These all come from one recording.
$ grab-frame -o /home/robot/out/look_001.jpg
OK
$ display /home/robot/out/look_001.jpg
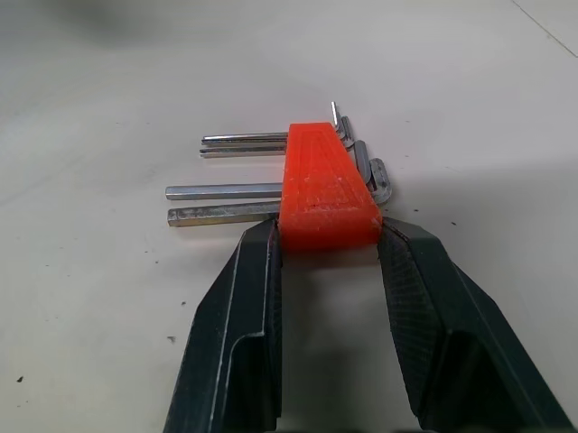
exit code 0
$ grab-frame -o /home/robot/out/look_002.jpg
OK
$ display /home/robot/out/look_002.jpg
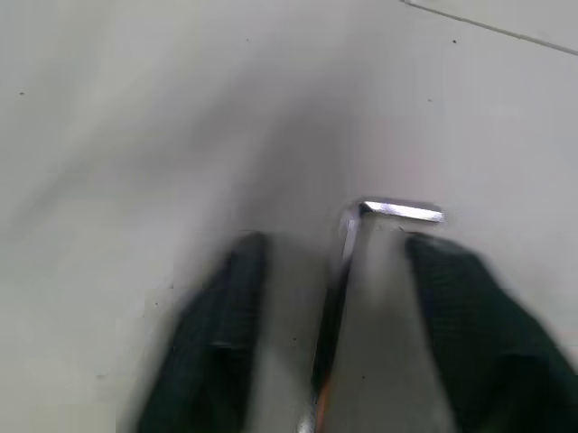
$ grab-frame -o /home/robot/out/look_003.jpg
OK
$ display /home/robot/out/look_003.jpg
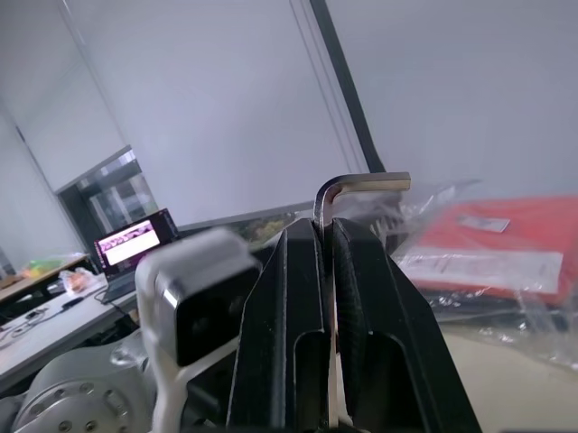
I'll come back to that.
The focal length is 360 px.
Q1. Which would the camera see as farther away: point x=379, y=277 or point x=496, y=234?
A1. Point x=496, y=234.

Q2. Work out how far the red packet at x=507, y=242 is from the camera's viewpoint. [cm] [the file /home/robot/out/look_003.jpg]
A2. About 40.2cm.

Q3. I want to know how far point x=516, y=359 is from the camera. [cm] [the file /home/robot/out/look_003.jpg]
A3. About 30.9cm.

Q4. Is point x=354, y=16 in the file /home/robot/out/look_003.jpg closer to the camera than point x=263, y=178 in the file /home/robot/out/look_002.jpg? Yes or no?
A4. No.

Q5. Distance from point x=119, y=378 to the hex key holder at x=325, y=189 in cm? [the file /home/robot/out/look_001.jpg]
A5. About 6.6cm.

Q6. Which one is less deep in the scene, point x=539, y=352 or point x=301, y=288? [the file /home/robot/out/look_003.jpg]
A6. Point x=301, y=288.

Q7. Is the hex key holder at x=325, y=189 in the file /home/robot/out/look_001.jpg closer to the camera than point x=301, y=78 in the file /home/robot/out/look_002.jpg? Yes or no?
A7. Yes.

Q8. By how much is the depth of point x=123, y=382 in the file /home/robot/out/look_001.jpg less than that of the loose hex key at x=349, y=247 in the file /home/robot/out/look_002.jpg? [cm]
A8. 2.5cm.

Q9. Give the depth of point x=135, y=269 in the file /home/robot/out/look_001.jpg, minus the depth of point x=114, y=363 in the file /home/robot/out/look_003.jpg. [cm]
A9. -10.2cm.

